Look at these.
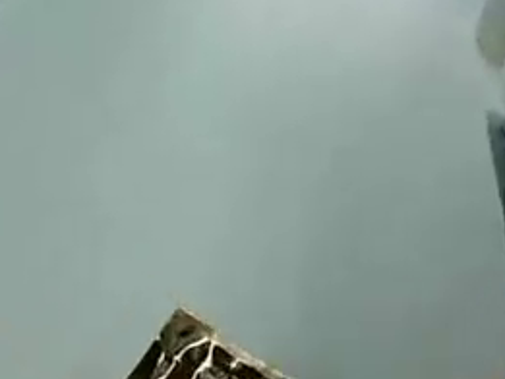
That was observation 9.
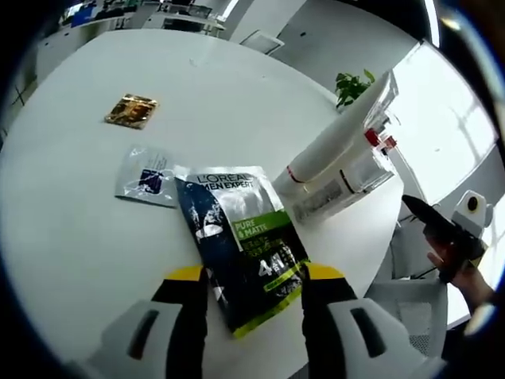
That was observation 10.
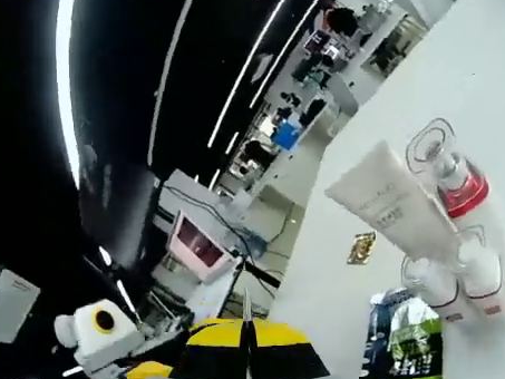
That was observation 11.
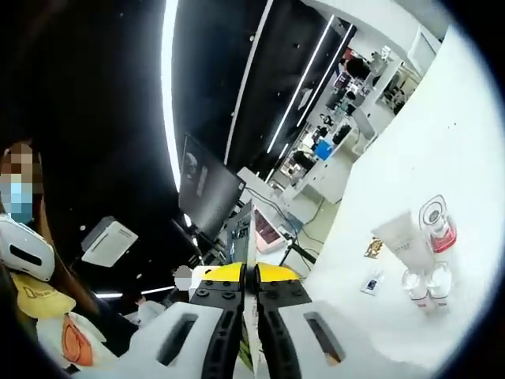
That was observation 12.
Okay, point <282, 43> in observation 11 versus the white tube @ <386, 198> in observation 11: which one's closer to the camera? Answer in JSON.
{"result": "white tube @ <386, 198> in observation 11"}
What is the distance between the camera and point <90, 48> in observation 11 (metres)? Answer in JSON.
{"result_m": 1.584}
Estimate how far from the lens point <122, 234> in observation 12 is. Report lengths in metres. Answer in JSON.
{"result_m": 2.033}
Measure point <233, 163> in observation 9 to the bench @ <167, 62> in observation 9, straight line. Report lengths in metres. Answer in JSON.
{"result_m": 0.075}
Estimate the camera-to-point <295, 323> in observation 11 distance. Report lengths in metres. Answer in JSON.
{"result_m": 0.426}
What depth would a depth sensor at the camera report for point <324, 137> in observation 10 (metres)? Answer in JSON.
{"result_m": 0.147}
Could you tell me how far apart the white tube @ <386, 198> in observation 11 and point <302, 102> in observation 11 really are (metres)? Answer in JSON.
{"result_m": 5.735}
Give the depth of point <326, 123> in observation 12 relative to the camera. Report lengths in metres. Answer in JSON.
{"result_m": 4.856}
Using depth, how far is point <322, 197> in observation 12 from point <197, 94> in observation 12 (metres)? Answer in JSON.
{"result_m": 3.466}
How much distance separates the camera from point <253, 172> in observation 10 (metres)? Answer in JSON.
{"result_m": 0.201}
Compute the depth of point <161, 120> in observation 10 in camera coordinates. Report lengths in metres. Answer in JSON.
{"result_m": 0.181}
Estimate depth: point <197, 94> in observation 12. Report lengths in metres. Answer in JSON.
{"result_m": 2.163}
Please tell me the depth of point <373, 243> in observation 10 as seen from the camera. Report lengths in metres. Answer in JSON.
{"result_m": 0.277}
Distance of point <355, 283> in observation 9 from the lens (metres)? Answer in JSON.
{"result_m": 0.142}
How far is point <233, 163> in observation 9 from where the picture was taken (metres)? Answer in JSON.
{"result_m": 0.169}
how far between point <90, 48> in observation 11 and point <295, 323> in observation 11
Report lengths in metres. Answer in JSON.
{"result_m": 2.638}
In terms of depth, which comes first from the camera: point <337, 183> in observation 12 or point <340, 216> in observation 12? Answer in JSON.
{"result": "point <340, 216> in observation 12"}
